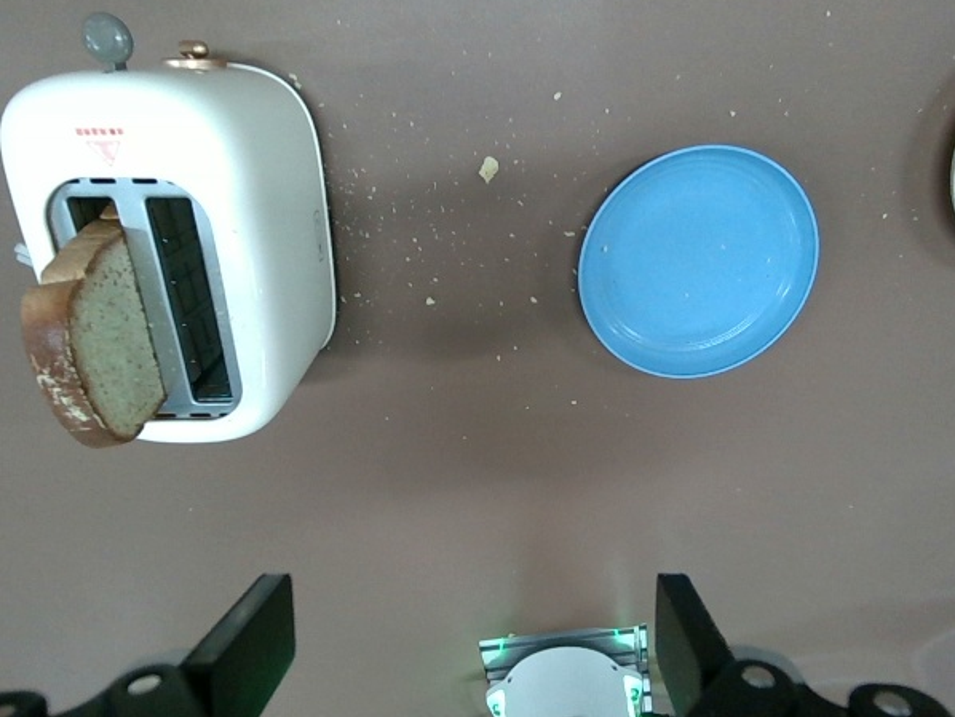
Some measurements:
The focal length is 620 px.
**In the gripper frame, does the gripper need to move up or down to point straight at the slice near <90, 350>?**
Up

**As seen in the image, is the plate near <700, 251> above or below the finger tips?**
Above

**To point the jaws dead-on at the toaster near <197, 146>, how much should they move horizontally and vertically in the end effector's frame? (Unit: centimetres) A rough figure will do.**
Left 16cm / up 16cm

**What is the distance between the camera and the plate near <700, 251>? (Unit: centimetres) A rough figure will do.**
52cm

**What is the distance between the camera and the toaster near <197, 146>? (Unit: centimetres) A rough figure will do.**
32cm

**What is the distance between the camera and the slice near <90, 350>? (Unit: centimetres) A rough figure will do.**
31cm

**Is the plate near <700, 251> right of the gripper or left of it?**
Right

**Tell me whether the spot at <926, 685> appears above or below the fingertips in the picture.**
Below

